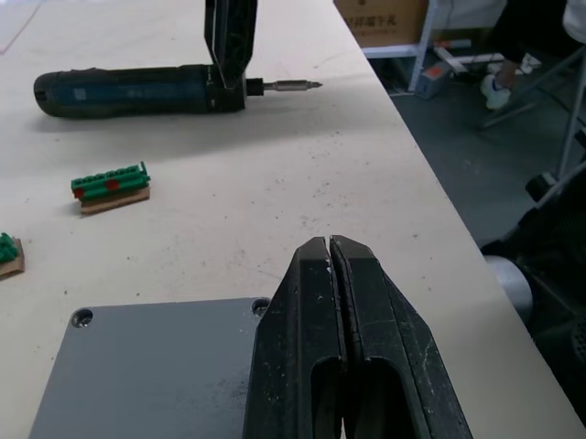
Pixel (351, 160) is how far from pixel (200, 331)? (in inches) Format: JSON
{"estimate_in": 7.4}
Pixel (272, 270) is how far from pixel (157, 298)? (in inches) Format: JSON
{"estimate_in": 2.6}
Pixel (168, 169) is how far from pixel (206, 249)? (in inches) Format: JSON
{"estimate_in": 3.2}
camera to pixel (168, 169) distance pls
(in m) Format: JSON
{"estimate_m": 0.267}
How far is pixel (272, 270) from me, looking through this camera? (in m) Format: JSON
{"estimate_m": 0.212}
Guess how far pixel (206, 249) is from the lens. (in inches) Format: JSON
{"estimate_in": 8.7}
